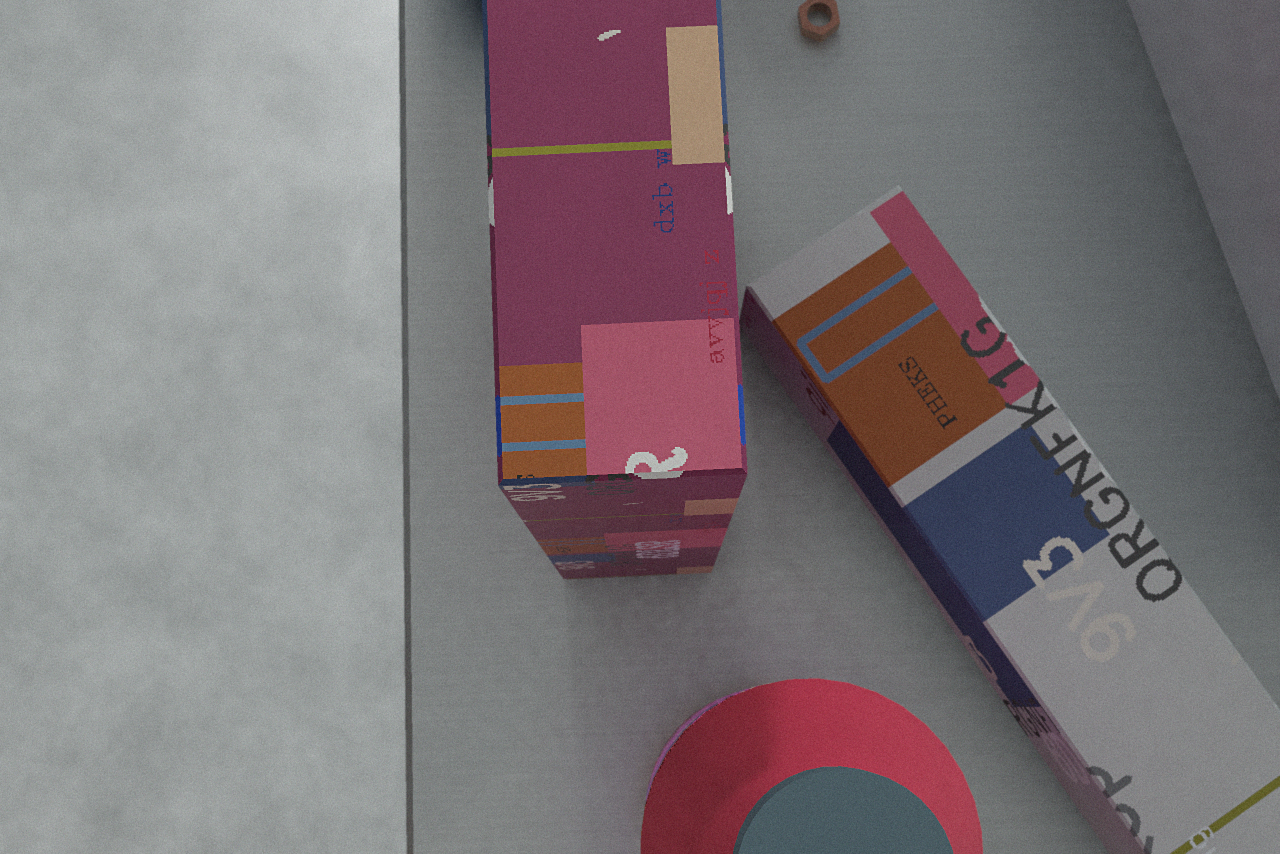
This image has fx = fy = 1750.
Operator: Which has the larger distance to the camera, the nut seen at column 818, row 30 or the surface at column 92, row 453?
Robot: The surface at column 92, row 453
Operator: Which has the larger distance to the camera, the box seen at column 614, row 281 or the surface at column 1167, row 851?
Robot: The surface at column 1167, row 851
Operator: Which has the larger distance to the camera, the surface at column 934, row 156 or the surface at column 264, row 638?
Robot: The surface at column 264, row 638
Operator: Which has the larger distance to the camera, the surface at column 674, row 842 or the surface at column 877, row 519?
Robot: The surface at column 877, row 519
